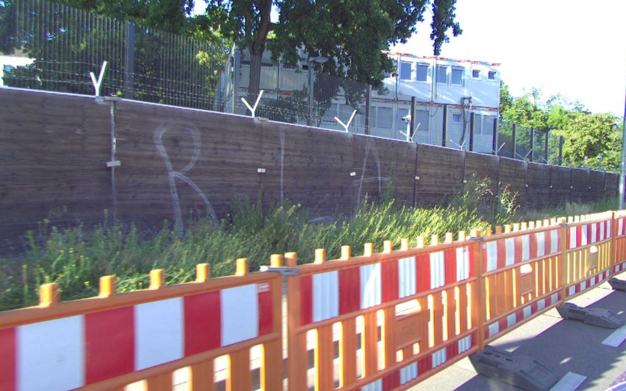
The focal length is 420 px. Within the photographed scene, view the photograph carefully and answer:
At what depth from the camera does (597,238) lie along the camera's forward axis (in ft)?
19.2

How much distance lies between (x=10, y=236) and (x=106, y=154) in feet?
4.78

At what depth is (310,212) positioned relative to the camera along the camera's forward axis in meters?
7.91

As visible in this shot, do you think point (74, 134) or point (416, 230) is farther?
point (416, 230)

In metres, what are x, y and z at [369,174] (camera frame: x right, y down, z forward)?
(1.22, -0.46, 9.39)

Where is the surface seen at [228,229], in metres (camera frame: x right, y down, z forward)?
(-1.25, 0.48, 6.17)

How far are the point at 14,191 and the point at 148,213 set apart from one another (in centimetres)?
167

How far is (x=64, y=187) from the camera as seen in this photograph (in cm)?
504

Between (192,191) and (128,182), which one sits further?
(192,191)

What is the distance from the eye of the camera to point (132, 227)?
18.6 feet

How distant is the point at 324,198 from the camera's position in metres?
8.42

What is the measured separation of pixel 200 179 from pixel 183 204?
451mm

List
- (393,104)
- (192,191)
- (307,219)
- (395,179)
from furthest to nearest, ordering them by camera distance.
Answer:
(393,104) > (395,179) > (307,219) > (192,191)

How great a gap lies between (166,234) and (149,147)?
1208mm

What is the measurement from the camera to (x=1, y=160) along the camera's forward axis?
4556mm

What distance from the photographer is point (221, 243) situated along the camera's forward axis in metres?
5.51

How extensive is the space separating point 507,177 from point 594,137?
106 feet

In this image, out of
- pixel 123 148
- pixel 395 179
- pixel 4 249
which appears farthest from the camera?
pixel 395 179

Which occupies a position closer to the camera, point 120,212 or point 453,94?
point 120,212

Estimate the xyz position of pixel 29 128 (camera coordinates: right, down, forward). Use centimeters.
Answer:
(-338, -78, 475)

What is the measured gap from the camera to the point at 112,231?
17.8 feet

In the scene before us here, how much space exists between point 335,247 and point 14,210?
455 centimetres

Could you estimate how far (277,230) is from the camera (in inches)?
254
